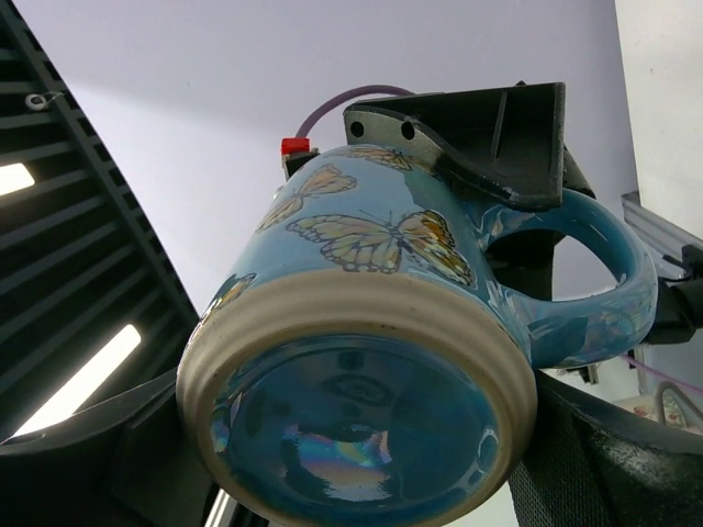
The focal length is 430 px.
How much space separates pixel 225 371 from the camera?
86mm

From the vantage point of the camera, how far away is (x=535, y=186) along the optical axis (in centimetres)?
13.0

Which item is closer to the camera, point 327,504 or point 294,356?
point 294,356

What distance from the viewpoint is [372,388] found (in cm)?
9.0

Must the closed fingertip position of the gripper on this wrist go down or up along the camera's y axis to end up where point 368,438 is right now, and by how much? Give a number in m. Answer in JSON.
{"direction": "down", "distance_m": 0.020}

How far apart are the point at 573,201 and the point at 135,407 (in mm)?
142

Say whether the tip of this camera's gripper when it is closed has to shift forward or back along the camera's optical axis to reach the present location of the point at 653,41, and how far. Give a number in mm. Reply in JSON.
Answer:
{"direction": "forward", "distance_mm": 439}

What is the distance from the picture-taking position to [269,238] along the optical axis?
0.105 m

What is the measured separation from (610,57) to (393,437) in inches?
31.91

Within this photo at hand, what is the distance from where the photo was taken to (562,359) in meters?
0.114

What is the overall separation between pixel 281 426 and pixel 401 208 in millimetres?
61

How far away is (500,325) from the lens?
89 millimetres

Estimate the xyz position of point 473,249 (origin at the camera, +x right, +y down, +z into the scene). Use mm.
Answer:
(31, -6, 117)

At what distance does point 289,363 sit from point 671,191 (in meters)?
0.767

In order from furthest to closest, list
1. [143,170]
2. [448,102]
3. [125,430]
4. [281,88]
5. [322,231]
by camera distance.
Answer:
1. [143,170]
2. [281,88]
3. [448,102]
4. [322,231]
5. [125,430]

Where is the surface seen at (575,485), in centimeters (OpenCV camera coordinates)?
(4.3, 4.3, 8.5)

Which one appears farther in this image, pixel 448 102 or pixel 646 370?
pixel 646 370

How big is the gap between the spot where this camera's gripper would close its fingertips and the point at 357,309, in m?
0.069

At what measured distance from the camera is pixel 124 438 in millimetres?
74

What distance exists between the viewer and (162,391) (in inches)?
3.67

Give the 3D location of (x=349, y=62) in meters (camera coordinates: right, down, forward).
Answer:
(-0.018, -0.356, 0.735)

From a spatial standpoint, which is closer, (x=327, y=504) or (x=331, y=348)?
(x=331, y=348)

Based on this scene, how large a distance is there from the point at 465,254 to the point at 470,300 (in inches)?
0.90

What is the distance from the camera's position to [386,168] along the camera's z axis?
13.6 cm

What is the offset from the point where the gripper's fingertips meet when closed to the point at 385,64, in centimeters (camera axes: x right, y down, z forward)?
(4.3, -36.9, 58.2)

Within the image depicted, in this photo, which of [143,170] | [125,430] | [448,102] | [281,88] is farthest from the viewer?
[143,170]
